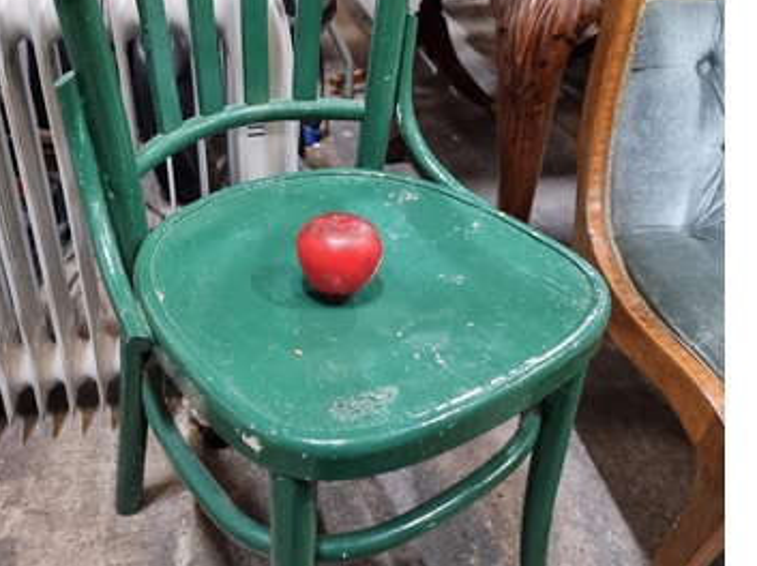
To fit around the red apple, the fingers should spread 2.9 inches.
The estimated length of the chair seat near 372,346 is 16.1 inches.
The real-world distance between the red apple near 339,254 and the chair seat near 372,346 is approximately 3.4 inches.
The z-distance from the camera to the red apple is 31.1 inches.
